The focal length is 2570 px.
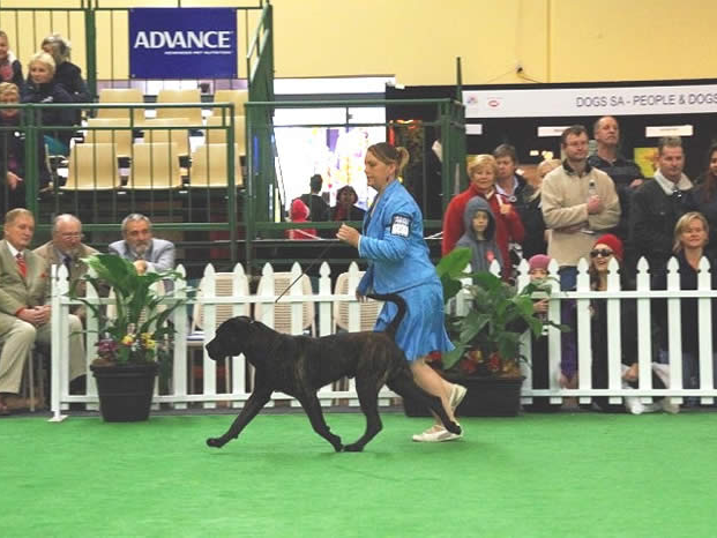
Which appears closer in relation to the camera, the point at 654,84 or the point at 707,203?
the point at 707,203

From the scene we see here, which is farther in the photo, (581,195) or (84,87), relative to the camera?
(84,87)

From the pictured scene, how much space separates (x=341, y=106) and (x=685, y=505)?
8.64 metres

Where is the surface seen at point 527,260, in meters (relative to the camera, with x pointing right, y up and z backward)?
(1.12, 0.06, -17.03)

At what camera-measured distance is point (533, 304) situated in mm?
15199

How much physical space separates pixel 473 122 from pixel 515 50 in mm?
2607

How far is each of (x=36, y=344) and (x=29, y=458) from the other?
3880mm

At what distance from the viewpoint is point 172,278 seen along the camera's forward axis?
1555 centimetres

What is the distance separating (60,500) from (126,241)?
638 centimetres

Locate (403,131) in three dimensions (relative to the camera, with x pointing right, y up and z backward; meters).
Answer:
(0.34, 1.03, -19.15)

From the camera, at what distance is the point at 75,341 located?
1584cm

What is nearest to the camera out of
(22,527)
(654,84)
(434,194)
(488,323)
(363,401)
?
(22,527)

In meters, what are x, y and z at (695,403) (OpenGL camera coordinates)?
(2.07, -0.83, -15.76)

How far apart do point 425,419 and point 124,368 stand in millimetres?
1759

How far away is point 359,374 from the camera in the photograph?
12.4 metres

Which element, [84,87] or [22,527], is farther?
[84,87]

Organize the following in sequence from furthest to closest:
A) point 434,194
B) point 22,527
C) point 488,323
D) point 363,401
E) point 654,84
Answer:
point 654,84 > point 434,194 > point 488,323 > point 363,401 > point 22,527

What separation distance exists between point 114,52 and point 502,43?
4.27m

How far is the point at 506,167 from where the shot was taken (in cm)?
1728

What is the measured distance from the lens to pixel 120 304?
591 inches

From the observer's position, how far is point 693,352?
1570 centimetres

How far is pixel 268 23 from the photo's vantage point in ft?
72.8

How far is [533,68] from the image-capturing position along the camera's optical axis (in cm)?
2830
